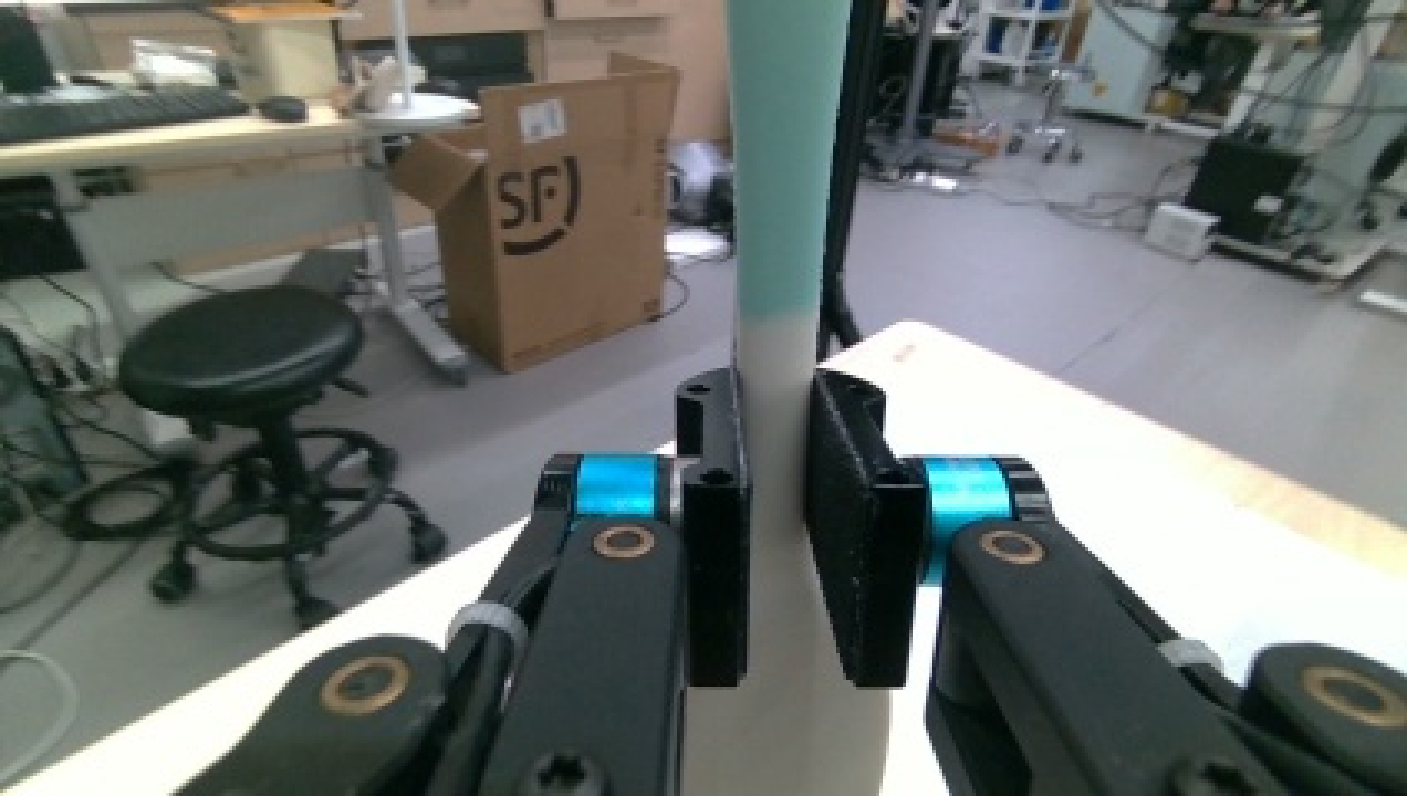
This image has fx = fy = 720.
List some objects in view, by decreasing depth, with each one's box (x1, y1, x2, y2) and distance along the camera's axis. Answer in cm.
small white box: [1145, 202, 1218, 259], 279.4 cm
black computer case: [1185, 136, 1307, 245], 266.3 cm
cardboard box: [392, 56, 680, 371], 168.5 cm
white desk: [0, 103, 468, 378], 151.4 cm
small white box: [226, 20, 338, 103], 134.2 cm
black computer mouse: [256, 96, 309, 123], 127.6 cm
black keyboard: [0, 86, 249, 146], 124.1 cm
black round stool: [119, 285, 445, 627], 99.0 cm
white desk: [13, 325, 1407, 796], 48.4 cm

